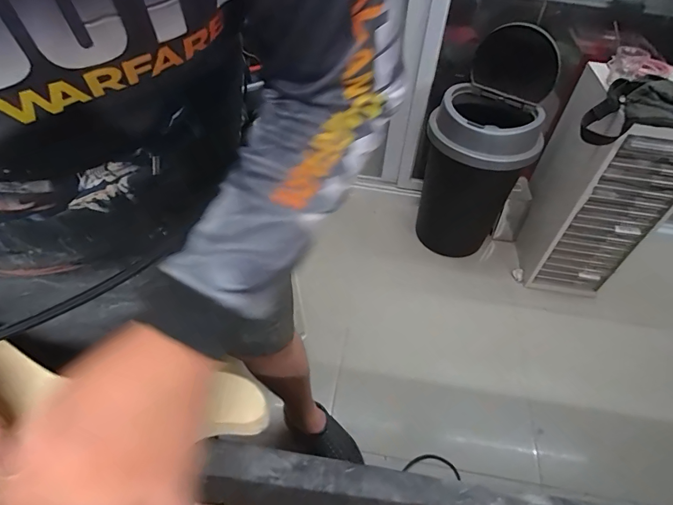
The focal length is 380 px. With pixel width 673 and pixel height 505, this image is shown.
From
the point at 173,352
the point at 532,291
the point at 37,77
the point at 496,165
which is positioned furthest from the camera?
the point at 532,291

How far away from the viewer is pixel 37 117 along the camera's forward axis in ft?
0.658

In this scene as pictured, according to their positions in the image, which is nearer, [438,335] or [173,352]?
[173,352]

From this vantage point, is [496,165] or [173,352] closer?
[173,352]

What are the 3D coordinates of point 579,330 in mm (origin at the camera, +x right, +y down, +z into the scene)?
(945, 300, 1442)

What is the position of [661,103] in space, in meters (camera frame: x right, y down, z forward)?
(0.867, -0.397, 0.980)

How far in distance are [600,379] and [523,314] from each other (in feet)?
1.060

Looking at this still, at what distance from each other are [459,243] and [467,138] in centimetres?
48.5

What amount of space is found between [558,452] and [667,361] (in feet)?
1.856

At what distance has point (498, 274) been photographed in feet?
5.167

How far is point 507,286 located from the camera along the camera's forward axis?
152.9cm

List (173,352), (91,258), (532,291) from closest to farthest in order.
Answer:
1. (173,352)
2. (91,258)
3. (532,291)

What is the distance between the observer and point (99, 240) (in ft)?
1.106

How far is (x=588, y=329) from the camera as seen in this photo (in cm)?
143.5

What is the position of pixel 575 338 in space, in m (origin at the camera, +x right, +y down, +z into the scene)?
(0.918, 0.330, 1.425)

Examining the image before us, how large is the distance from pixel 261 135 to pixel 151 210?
0.118 meters

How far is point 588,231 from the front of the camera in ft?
4.173

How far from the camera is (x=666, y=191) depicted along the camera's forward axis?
112.1 cm

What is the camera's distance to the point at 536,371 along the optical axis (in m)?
1.350

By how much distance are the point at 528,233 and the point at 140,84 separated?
162.1 centimetres

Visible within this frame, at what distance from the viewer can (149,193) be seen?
12.57 inches

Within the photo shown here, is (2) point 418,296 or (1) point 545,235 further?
(2) point 418,296

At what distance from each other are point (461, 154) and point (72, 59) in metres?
1.189
